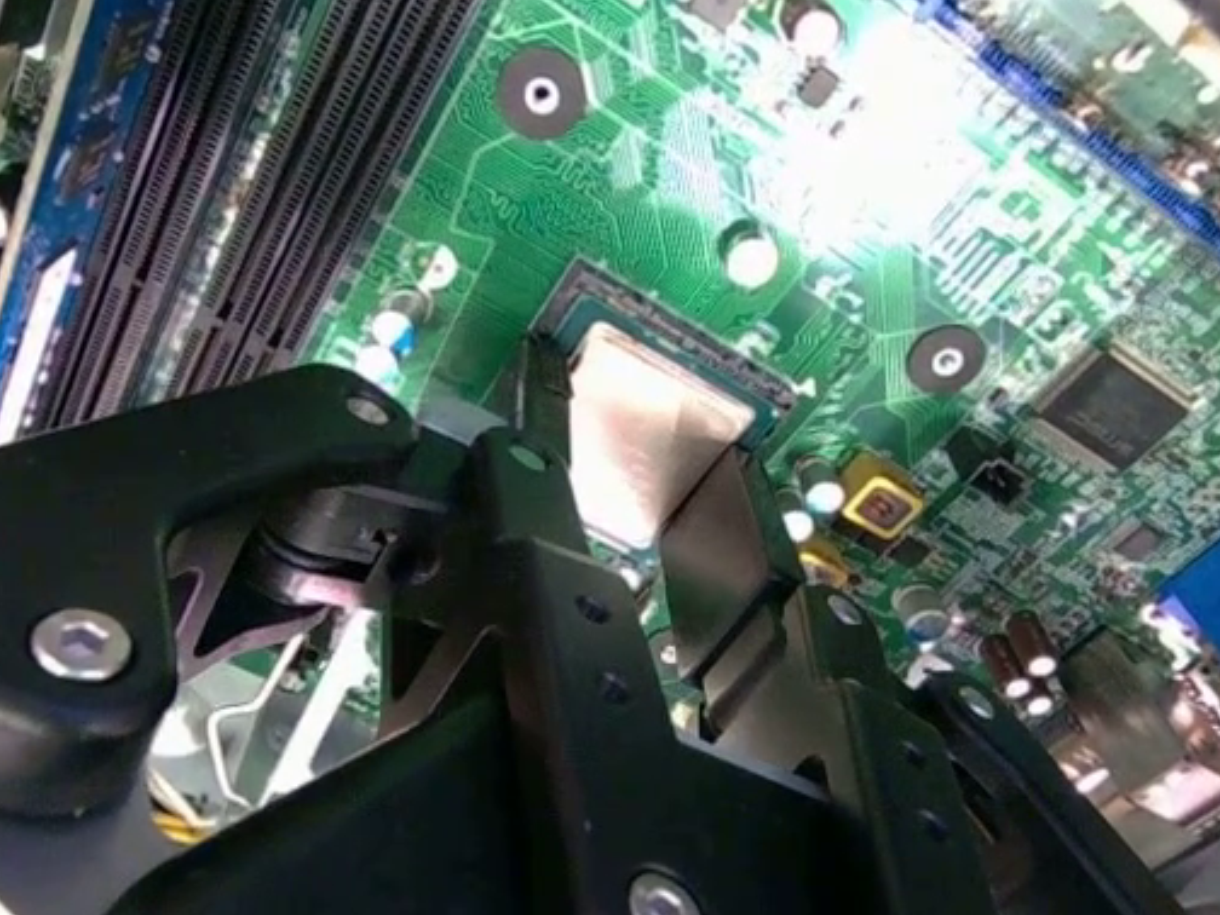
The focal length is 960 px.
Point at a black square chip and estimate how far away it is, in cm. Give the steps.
Position in the image: (1109, 405)
Edge pixels: (1080, 448), (1145, 373)
Size in the image = √((1145 - 1080)² + (448 - 373)²) = 99 px
Physical size ≈ 1.5 cm
Distance from the camera = focal length · physical size / size in the image = 960 · 1.5 / 99 = 14.5 cm
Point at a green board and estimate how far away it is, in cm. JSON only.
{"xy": [921, 204], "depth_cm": 13.7}
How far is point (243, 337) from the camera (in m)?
0.145
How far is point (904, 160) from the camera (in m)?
0.134
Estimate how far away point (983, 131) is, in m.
0.131
